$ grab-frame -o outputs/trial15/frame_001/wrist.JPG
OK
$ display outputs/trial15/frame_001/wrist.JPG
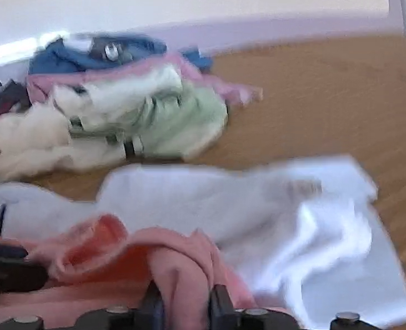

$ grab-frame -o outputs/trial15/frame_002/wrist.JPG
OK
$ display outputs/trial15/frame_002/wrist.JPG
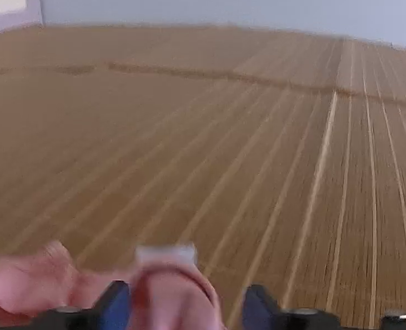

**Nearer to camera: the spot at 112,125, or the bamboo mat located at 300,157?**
the bamboo mat located at 300,157

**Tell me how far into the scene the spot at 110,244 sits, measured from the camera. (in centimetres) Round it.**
28 cm

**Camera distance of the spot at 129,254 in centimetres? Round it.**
27 cm

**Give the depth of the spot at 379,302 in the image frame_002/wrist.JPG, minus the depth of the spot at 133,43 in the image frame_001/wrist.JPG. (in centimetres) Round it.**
-73 cm

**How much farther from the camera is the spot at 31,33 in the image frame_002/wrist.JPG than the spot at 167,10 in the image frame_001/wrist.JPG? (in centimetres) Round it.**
26 cm

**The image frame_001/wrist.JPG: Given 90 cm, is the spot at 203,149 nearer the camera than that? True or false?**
true

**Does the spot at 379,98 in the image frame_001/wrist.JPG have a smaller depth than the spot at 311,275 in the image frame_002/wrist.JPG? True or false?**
false

